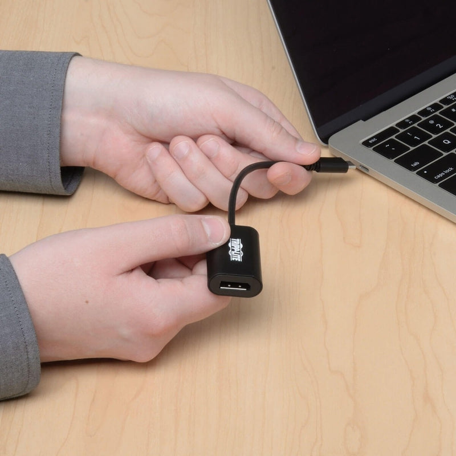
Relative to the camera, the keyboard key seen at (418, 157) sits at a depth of 45.5cm.
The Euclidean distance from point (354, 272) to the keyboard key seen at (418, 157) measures 6.9cm.
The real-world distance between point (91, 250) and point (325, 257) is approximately 10.9cm.
